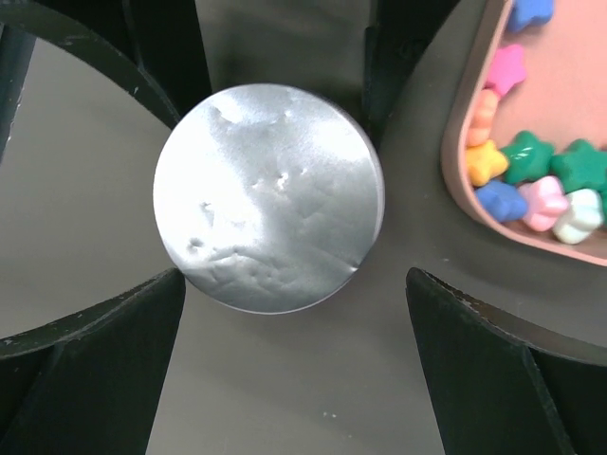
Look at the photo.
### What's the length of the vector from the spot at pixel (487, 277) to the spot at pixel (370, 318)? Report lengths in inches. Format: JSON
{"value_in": 2.5}

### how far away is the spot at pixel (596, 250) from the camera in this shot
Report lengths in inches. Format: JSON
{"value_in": 6.1}

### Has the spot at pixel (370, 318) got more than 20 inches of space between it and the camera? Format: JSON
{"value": false}

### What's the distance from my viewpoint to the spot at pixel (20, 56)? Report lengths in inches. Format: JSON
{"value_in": 8.6}

